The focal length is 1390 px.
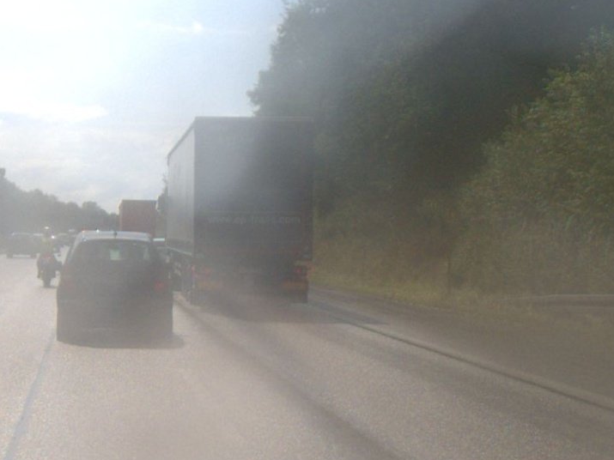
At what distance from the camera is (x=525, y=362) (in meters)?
18.2

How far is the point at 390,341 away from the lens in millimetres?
21568

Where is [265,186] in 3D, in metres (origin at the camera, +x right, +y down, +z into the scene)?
(-0.88, -0.87, 29.63)

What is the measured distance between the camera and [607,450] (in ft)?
34.0

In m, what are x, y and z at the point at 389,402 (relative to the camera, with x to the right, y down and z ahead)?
(0.77, 1.55, 13.28)

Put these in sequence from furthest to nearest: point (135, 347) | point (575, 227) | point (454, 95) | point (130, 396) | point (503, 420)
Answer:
point (454, 95) > point (575, 227) > point (135, 347) > point (130, 396) > point (503, 420)

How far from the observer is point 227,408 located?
12.4 m

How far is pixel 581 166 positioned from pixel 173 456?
1052 inches

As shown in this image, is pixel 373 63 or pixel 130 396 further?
pixel 373 63

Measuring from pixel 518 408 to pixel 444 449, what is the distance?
2807 mm

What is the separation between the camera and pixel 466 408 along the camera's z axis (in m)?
13.2

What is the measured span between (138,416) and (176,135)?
1769cm

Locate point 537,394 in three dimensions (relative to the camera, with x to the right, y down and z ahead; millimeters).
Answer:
(2278, 1573, 14320)

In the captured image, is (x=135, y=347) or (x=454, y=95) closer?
(x=135, y=347)

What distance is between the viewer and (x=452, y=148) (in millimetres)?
60558

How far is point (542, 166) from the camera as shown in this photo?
1462 inches

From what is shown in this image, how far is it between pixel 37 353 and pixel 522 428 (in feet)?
27.1

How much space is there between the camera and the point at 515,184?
36941mm

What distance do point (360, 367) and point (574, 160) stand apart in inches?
769

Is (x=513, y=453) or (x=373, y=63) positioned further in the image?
(x=373, y=63)

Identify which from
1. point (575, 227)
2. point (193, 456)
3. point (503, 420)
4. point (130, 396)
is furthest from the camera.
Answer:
point (575, 227)

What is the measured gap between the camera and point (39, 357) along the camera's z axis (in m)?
17.1

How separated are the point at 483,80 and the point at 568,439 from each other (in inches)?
1552
